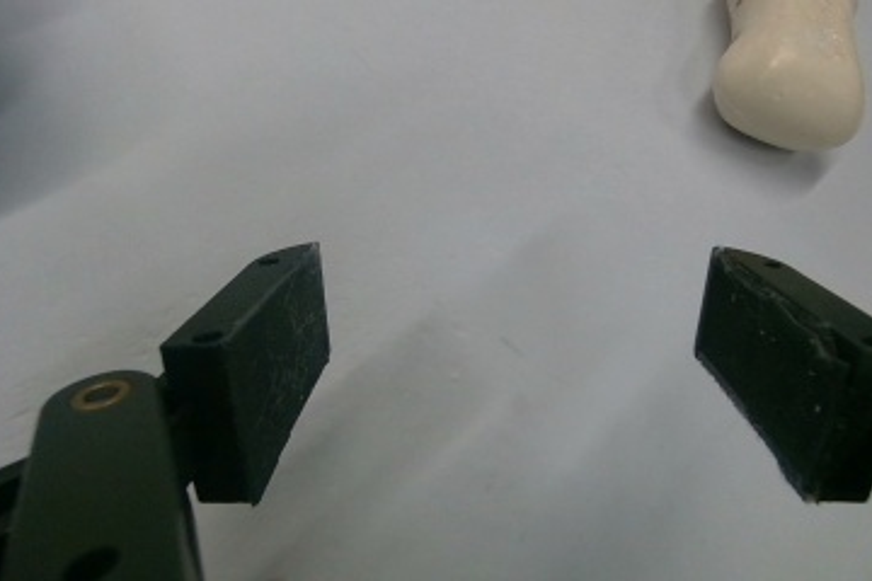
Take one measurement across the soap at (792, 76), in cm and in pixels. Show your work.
Actual size ≈ 4.5 cm
Edges: (715, 76), (861, 76)
Apparent size = 861 − 715 = 146 px
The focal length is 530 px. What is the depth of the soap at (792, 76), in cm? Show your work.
Distance from the camera = focal length × actual size ÷ apparent size = 530 × 4.5 ÷ 146 = 16.3 cm
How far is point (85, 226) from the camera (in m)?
0.14
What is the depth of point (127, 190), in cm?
14.1
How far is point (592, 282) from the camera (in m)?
0.16
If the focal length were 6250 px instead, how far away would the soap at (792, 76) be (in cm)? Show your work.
Distance from the camera = focal length × actual size ÷ apparent size = 6250 × 4.5 ÷ 146 = 192.6 cm
